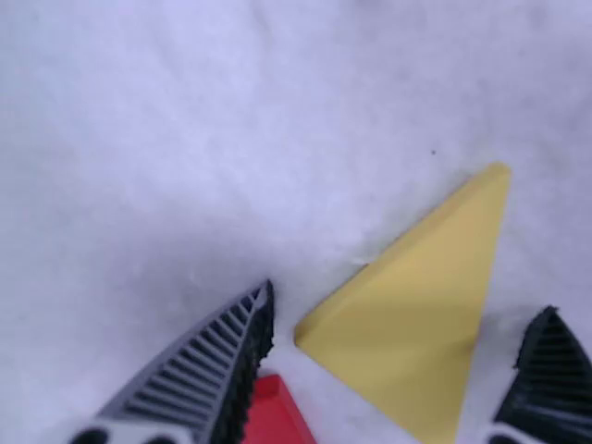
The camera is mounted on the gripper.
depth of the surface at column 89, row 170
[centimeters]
around 10.0 cm
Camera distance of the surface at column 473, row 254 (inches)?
around 4.2 in
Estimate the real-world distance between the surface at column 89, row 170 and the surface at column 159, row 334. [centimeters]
around 5.1 cm
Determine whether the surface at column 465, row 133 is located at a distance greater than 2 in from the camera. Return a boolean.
true
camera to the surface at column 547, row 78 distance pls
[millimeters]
around 87 mm
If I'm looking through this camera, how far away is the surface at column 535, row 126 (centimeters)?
around 9.3 cm
